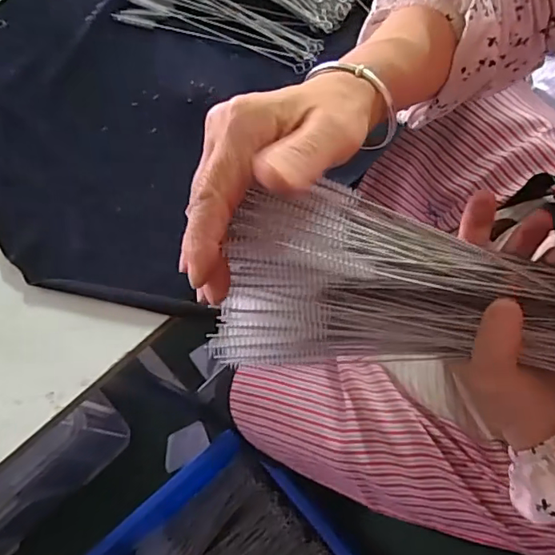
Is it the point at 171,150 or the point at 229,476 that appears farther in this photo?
the point at 229,476

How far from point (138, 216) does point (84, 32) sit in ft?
0.809

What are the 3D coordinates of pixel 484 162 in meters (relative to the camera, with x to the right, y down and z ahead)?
(0.235, -0.131, 0.553)

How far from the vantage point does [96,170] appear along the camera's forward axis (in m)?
0.496

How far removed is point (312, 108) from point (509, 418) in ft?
0.715

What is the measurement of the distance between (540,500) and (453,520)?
0.685ft

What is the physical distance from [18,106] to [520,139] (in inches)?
20.92

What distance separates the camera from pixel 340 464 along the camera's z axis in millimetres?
516

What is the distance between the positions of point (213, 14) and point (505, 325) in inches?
18.71

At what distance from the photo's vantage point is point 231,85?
1.681 feet

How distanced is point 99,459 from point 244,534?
317 millimetres

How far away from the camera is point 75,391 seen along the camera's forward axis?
0.422m

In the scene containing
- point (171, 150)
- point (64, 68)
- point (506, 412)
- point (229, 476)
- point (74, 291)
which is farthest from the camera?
point (229, 476)

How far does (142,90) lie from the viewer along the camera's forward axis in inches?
20.80

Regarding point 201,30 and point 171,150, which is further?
point 201,30

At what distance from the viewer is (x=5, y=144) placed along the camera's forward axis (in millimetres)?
519

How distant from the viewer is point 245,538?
0.847 m

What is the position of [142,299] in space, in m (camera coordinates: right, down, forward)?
(-0.112, 0.017, 0.444)

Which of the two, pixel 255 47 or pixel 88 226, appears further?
pixel 255 47

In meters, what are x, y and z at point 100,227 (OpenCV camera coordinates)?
(-0.157, -0.047, 0.474)

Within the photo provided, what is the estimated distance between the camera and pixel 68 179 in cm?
49.5

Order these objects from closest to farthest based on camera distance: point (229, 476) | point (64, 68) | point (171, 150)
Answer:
point (171, 150)
point (64, 68)
point (229, 476)

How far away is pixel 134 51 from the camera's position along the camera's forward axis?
55.0 cm
